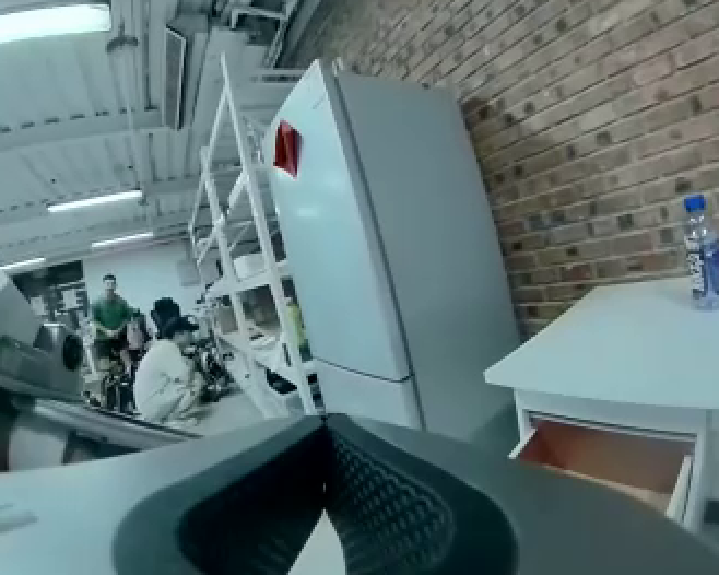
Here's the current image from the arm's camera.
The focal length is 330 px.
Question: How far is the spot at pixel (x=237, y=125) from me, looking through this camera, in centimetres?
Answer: I'd say 116.1 cm.

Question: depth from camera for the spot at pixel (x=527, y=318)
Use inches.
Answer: I'd say 43.4 in.

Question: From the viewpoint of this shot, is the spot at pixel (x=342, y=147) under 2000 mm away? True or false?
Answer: true

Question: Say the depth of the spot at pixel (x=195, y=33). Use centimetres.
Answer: Roughly 151.1 cm from the viewpoint.

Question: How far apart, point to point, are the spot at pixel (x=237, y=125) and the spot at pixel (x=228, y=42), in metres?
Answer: Roughly 1.037 m.

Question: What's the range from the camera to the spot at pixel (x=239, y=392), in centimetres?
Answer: 303.8 cm or so.

